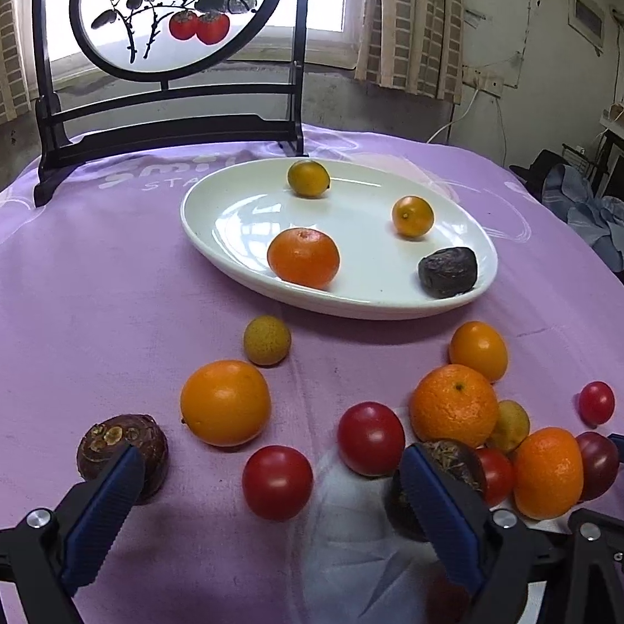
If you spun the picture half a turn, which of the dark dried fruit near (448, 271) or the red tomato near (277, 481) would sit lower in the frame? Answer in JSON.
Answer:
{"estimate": "the dark dried fruit"}
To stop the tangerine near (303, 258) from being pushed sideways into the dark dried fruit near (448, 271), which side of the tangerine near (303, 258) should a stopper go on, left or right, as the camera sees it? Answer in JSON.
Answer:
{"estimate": "right"}
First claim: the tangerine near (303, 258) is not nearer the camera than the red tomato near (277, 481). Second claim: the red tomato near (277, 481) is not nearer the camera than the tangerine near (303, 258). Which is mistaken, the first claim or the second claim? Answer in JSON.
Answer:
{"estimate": "the second claim"}
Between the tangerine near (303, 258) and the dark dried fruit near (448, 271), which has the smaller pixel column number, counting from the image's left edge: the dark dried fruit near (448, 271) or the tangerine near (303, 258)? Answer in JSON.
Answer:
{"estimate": "the tangerine"}
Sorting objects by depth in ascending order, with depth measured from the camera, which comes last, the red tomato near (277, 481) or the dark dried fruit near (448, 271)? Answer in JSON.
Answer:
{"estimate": "the dark dried fruit"}
